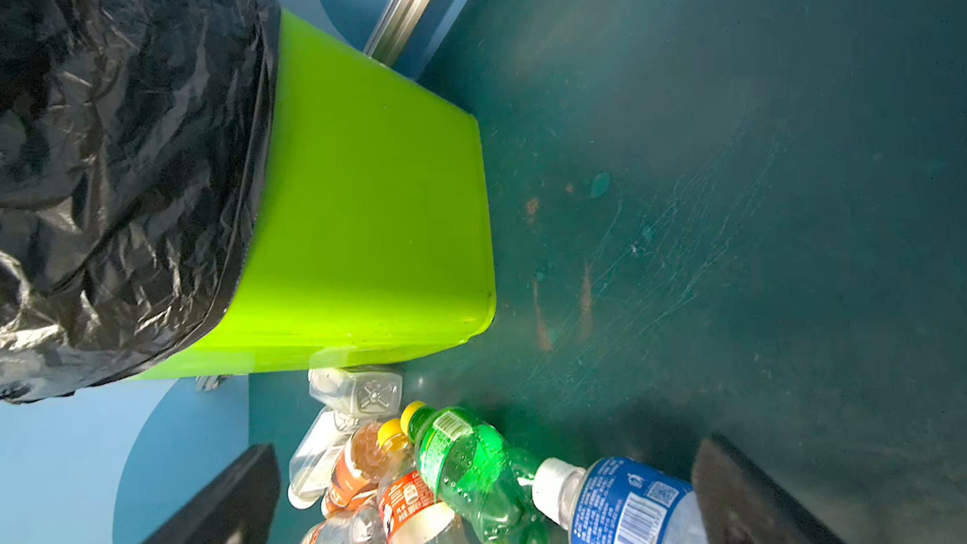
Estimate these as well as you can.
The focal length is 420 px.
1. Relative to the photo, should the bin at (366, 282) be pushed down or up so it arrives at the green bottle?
down
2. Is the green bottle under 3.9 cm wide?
no
